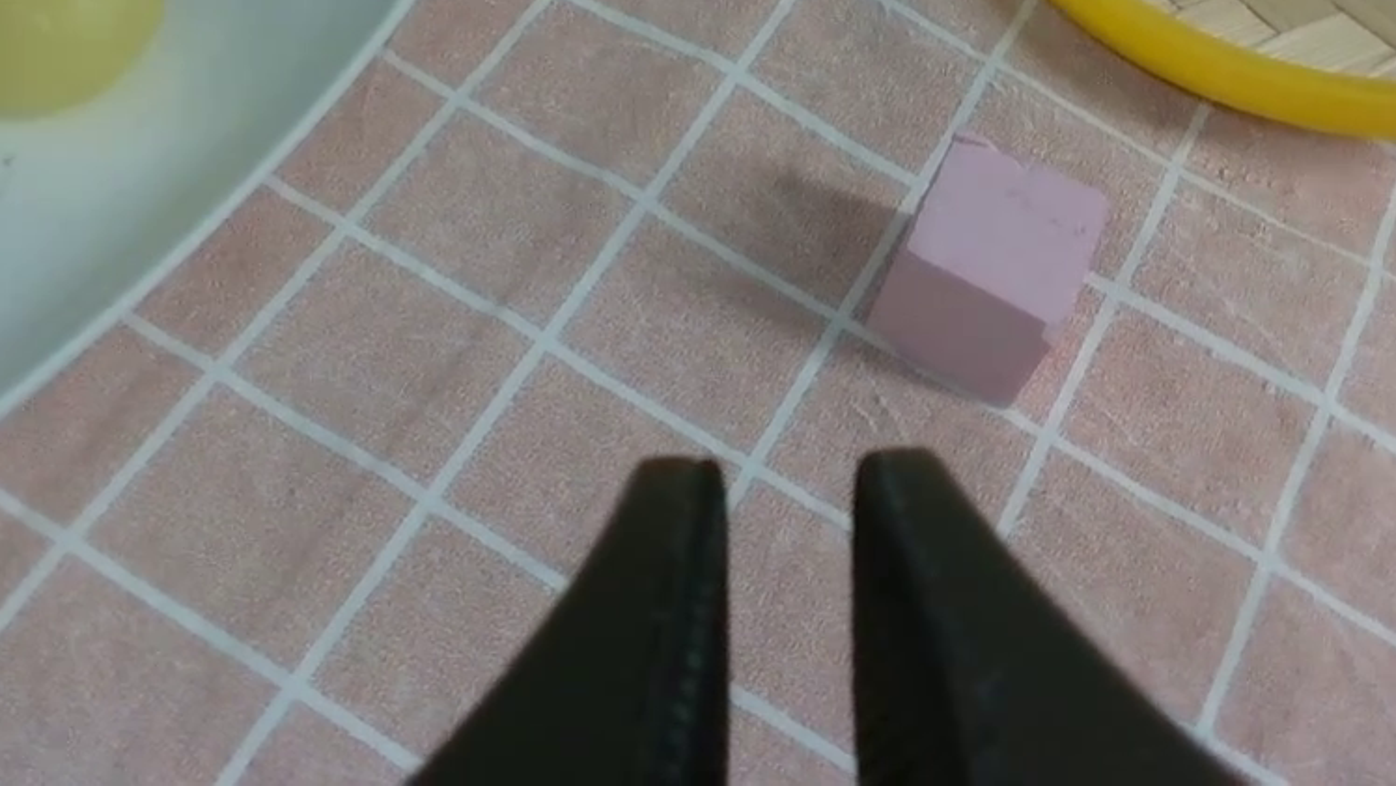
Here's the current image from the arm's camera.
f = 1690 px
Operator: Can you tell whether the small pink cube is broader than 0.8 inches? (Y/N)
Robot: Y
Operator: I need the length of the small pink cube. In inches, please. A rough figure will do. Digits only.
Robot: 2
